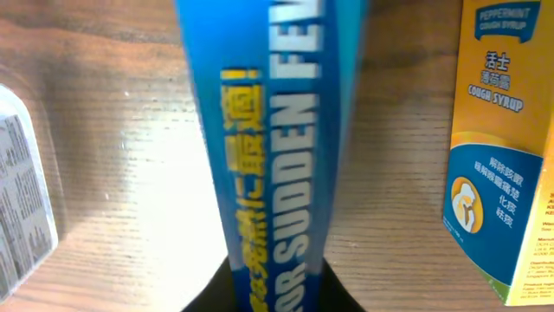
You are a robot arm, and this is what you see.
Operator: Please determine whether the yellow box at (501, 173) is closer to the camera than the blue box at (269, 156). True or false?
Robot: False
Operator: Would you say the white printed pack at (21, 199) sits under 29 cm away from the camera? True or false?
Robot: True
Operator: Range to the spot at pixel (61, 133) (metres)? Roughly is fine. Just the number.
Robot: 0.15
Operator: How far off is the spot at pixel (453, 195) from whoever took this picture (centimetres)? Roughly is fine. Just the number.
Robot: 15
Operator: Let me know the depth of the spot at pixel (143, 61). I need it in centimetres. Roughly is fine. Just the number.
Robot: 14
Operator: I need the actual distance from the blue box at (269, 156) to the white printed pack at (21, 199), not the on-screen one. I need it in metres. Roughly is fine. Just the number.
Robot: 0.16
